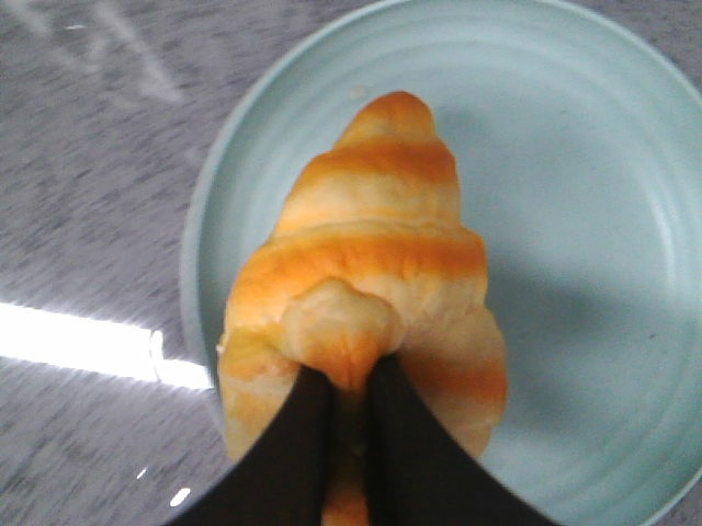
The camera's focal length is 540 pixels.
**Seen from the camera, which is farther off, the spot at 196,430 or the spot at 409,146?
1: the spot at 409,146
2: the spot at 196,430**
2

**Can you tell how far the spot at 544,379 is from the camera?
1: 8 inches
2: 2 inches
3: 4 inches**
1

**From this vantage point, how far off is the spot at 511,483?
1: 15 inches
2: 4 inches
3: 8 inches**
3

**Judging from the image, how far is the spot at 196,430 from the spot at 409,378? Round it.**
5 inches

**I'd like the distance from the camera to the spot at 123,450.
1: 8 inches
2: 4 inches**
1

